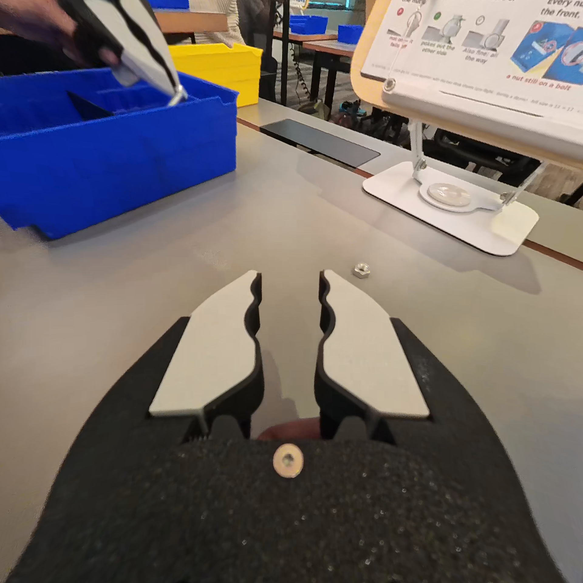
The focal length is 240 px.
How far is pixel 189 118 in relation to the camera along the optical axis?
29.8 centimetres

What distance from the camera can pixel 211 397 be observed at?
0.065 metres

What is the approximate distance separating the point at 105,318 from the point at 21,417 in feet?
0.267

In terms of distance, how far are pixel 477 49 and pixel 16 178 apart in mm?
443

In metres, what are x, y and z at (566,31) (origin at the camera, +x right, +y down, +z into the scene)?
(0.226, -0.214, 0.201)

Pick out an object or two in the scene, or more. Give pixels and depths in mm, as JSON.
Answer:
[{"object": "single silvery nut", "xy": [362, 270], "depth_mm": 271}, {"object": "black panel", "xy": [318, 142], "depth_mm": 504}, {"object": "bolt", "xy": [177, 96], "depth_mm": 295}, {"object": "yellow bin", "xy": [220, 66], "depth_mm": 525}, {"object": "white stand", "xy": [451, 205], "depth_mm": 356}, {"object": "instruction board", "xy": [473, 56], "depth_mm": 236}]

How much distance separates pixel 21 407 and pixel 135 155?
25.9 cm

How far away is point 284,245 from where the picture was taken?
292 mm

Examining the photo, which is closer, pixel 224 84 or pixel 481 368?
pixel 481 368

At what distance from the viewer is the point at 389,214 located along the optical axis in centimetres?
34.8

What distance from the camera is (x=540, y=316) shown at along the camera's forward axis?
24.5 cm

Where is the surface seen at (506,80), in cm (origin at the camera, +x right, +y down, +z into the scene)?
(19.8, -19.4, 22.5)

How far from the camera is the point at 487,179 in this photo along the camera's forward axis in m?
0.437

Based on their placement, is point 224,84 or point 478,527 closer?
point 478,527

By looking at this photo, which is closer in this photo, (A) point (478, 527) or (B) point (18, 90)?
(A) point (478, 527)

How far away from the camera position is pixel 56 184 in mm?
241

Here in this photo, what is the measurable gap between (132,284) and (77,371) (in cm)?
8.7

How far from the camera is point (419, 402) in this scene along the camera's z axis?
64mm
